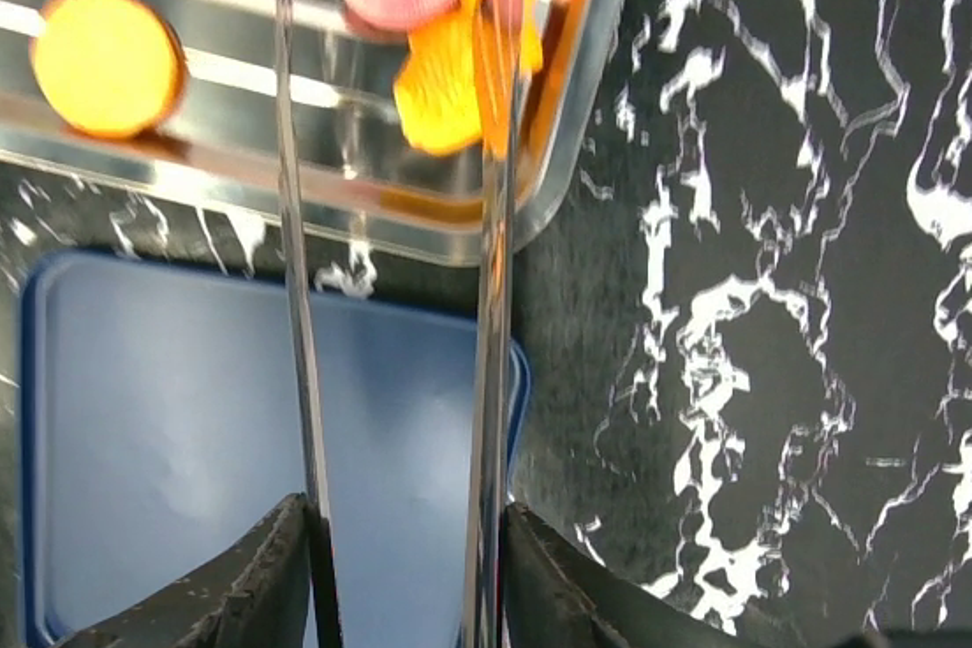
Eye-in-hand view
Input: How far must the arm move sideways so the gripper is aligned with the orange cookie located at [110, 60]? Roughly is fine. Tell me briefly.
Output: 94 millimeters left.
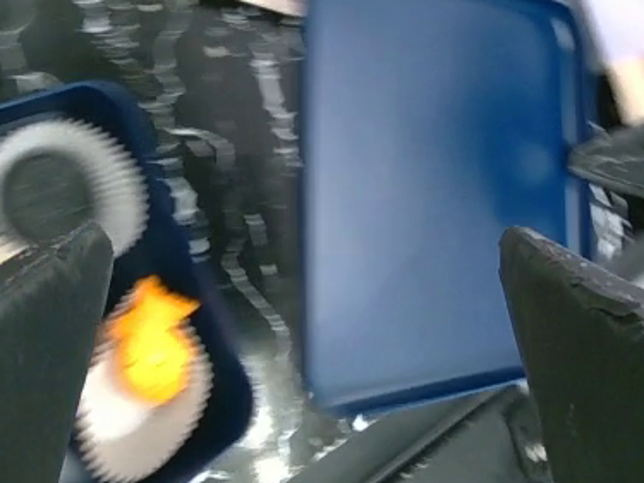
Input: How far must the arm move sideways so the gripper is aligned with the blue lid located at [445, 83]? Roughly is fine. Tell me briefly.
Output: 57 millimeters right.
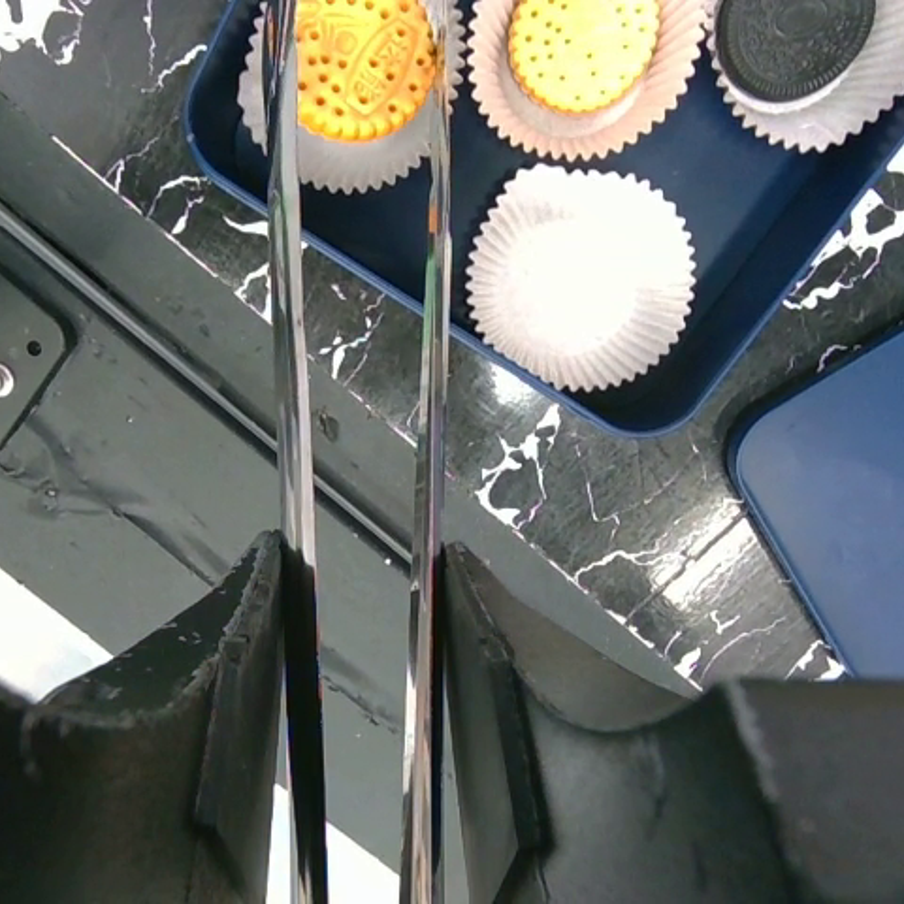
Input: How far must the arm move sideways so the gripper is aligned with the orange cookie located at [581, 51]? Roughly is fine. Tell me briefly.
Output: 70 millimeters right.
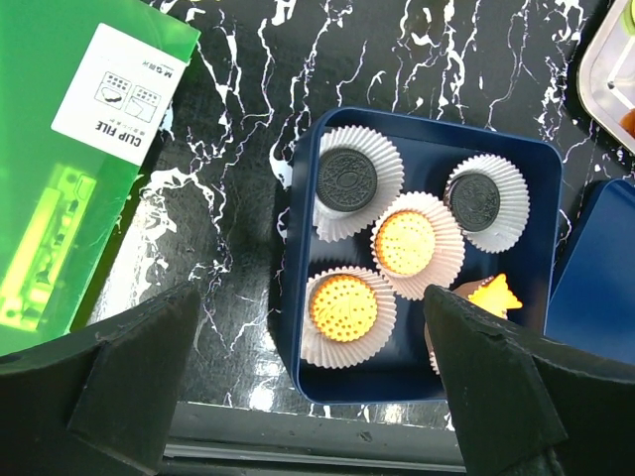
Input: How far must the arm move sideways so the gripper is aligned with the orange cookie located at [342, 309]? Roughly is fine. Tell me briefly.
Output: 19 millimeters right.
